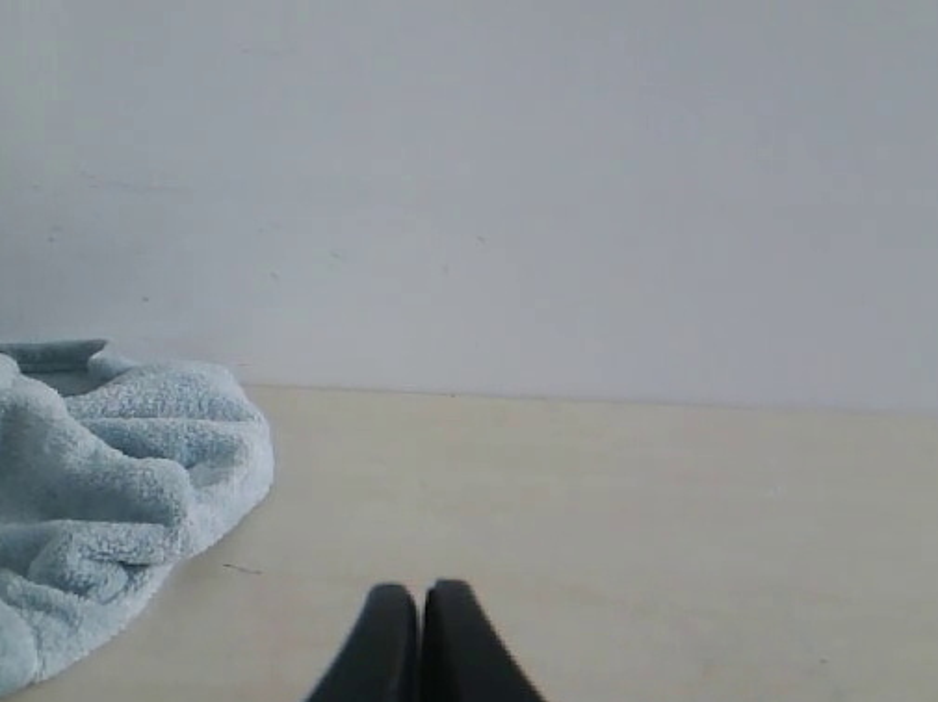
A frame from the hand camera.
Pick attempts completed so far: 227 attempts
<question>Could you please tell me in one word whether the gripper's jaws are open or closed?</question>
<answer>Closed</answer>
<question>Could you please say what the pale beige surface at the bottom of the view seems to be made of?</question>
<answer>Light-coloured wood, it seems</answer>
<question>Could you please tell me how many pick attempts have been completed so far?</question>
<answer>So far, 227 attempts have been completed.</answer>
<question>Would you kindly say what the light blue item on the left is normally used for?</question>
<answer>It is normally used for drying or wiping things.</answer>
<question>From the jaws, how far left or right is the crumpled towel located at (41, 498)? Report lengths in inches.</question>
<answer>7.4 to the left</answer>
